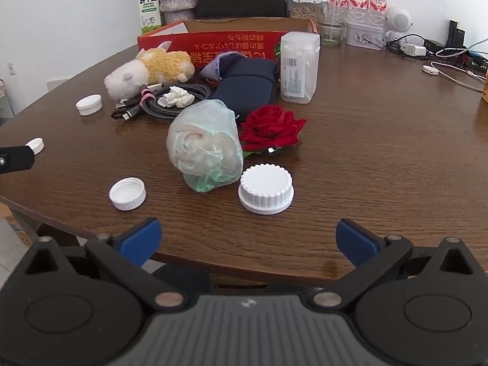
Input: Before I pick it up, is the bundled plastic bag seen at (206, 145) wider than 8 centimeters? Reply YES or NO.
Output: NO
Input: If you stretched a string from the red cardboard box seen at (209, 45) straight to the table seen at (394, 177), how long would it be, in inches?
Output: Somewhere around 14.2 inches.
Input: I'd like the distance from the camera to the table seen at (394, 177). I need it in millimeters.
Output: About 216 millimeters from the camera.
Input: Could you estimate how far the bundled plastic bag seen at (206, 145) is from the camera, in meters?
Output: About 0.190 meters.
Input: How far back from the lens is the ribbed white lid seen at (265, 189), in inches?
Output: About 7.4 inches from the camera.
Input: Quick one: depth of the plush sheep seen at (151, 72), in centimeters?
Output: Roughly 36.7 centimeters.
